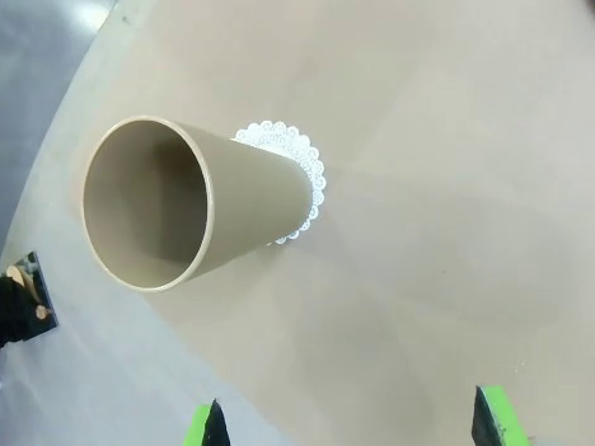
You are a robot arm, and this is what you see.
Pixel <287, 24> sits 35cm from the camera.
For pixel <337, 40> versus pixel <101, 27>, the deeper object is pixel <101, 27>.
As the crow flies, pixel <36, 308> to pixel <337, 40> is 191cm.
From the viewpoint of this photo, pixel <73, 84> is 158cm away.
From the lens, pixel <41, 337> is about 175cm away.
